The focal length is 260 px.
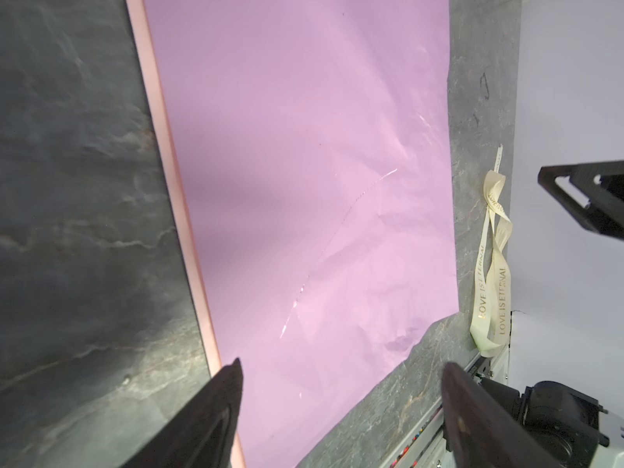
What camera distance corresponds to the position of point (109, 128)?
0.103m

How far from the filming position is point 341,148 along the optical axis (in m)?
0.177

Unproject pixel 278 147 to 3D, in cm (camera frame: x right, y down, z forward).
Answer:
(-1.8, -4.5, 14.7)

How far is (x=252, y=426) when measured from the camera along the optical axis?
0.491 ft

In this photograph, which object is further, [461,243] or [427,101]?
[461,243]

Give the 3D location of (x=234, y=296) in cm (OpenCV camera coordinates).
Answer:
(-3.8, 3.0, 13.8)

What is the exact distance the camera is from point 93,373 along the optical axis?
105 millimetres

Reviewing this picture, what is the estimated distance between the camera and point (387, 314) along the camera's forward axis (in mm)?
230

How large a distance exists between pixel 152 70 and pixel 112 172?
0.041 m

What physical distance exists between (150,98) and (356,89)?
12.9 centimetres

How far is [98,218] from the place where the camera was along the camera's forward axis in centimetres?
10.3

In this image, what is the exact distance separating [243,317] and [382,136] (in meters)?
0.161

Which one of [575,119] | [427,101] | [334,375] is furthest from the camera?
[575,119]

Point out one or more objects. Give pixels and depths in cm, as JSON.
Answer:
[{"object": "lilac wrapping sheet", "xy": [312, 182], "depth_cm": 16.4}]

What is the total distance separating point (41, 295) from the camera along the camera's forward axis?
95mm

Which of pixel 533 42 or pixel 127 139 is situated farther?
pixel 533 42

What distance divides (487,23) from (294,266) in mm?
472

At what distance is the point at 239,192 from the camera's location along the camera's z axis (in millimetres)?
135
